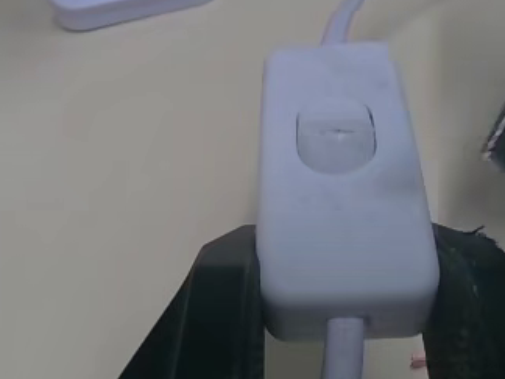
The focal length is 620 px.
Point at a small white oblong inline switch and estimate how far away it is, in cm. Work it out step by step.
Location: (335, 130)
Endpoints: (296, 135), (374, 135)
Size in pixels = 374 - 296 = 78 px
Physical size ≈ 1.2 cm
Distance = focal length × physical size / size in pixels = 620 × 1.2 / 78 = 9.5 cm
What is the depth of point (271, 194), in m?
0.087
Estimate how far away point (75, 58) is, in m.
0.253
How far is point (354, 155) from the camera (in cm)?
9.2
